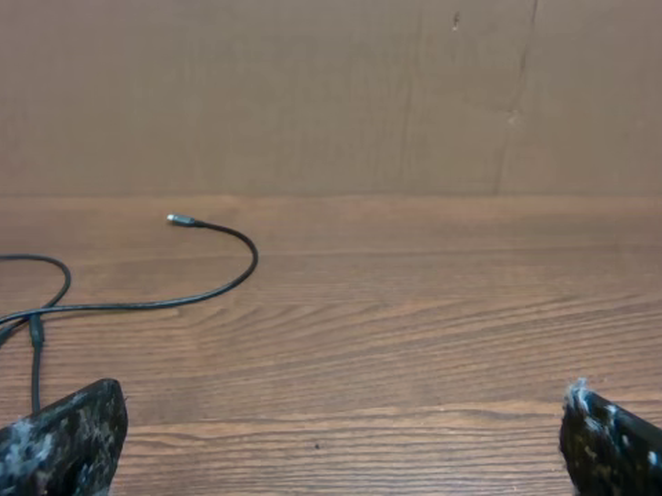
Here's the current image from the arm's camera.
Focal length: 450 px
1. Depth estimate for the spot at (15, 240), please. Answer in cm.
Approx. 49.5 cm.
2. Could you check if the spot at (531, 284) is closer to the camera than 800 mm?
Yes.
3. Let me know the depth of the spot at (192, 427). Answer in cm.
Approx. 29.1 cm.
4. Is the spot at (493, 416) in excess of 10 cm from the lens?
Yes.
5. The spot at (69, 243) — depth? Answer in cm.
Approx. 49.2 cm.
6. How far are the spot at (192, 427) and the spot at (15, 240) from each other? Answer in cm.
Approx. 34.6 cm.
